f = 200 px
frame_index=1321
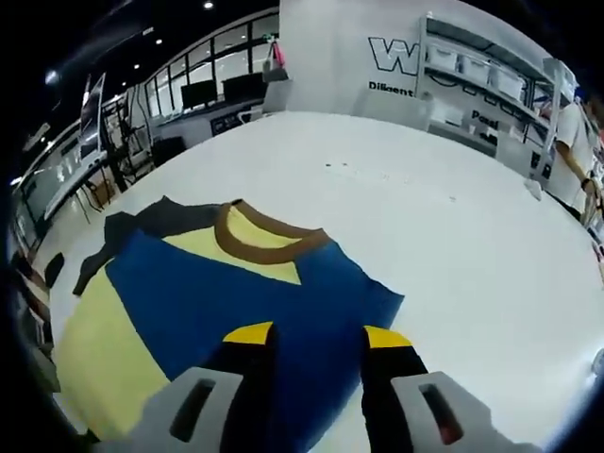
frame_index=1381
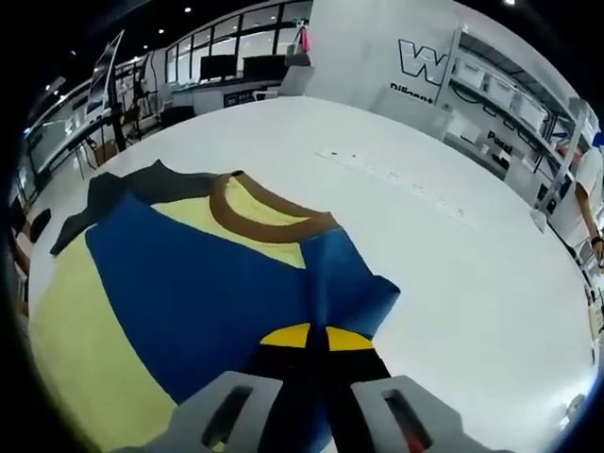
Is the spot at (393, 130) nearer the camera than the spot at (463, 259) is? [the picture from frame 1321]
no
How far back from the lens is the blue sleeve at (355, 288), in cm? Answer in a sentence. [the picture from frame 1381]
From where the picture was taken, the blue sleeve at (355, 288) is about 13.3cm away.
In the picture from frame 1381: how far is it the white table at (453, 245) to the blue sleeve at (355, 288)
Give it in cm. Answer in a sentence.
A straight line from the white table at (453, 245) to the blue sleeve at (355, 288) would be 15.5cm long.
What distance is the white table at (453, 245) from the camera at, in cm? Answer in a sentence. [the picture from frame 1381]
From where the picture was taken, the white table at (453, 245) is about 19.6cm away.
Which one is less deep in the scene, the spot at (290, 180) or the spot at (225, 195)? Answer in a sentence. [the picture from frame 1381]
Checking the spot at (290, 180) against the spot at (225, 195), the one with less depth is the spot at (225, 195).
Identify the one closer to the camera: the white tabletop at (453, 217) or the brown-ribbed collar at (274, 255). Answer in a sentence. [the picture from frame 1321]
Comparing the white tabletop at (453, 217) and the brown-ribbed collar at (274, 255), the smaller distance from the camera belongs to the brown-ribbed collar.
